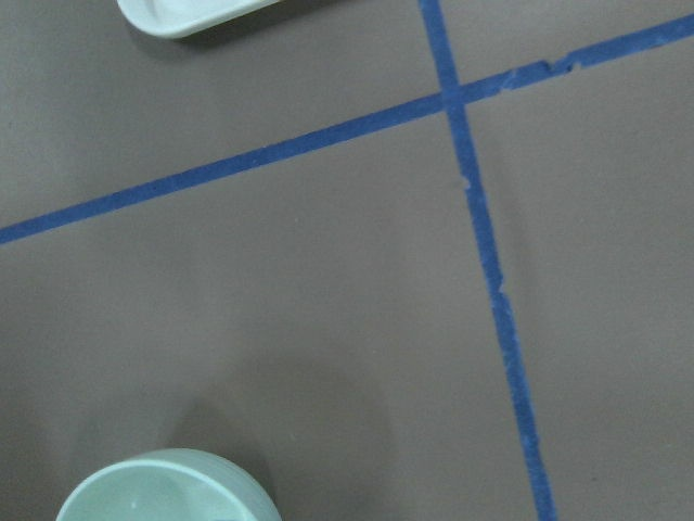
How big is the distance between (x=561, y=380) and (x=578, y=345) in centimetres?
2.1

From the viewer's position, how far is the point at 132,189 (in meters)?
0.304

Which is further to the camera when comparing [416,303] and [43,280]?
[43,280]

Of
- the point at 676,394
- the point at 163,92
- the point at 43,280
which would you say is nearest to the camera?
the point at 676,394

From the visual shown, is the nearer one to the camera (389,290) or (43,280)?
(389,290)

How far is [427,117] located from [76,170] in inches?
8.53

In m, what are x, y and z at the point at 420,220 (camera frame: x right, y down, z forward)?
(0.039, -0.021, 0.272)

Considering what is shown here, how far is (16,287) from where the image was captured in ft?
1.070

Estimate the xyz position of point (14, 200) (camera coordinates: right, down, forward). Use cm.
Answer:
(-21.5, -3.8, 32.1)

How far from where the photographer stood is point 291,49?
27.8 cm

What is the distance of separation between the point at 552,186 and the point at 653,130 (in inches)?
2.10

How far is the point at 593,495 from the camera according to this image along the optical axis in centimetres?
26.6

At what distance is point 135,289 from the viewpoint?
1.016ft

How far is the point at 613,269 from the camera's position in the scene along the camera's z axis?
0.838 feet

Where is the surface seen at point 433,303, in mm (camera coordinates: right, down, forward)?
(46, 24, 274)

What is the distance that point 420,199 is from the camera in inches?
10.69

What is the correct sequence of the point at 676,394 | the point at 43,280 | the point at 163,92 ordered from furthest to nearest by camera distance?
the point at 43,280
the point at 163,92
the point at 676,394

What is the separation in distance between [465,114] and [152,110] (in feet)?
0.596

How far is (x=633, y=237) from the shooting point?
0.252 m

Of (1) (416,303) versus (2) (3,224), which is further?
(2) (3,224)

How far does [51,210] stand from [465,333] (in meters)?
0.265

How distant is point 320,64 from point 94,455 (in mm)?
282

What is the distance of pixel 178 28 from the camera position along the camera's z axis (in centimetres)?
27.7
